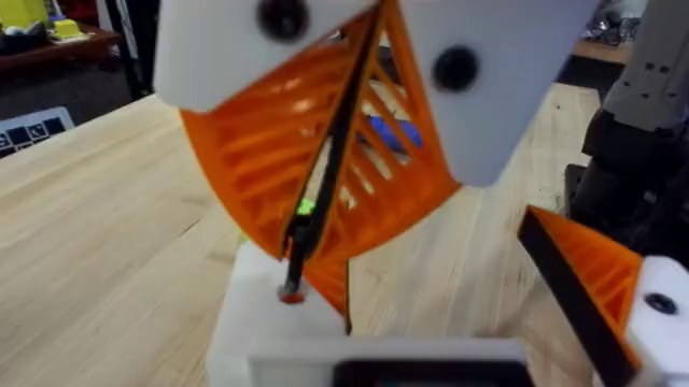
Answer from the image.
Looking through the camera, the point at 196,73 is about 102 millimeters away.
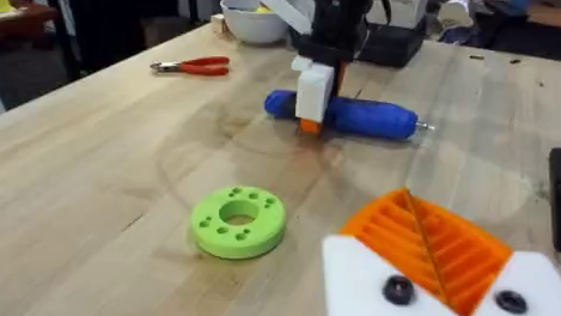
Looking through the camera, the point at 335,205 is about 453 millimeters away.
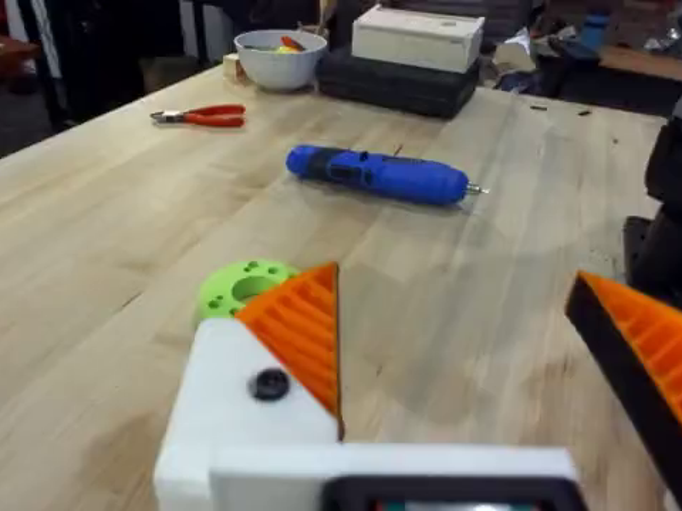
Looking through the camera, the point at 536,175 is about 649 millimeters away.
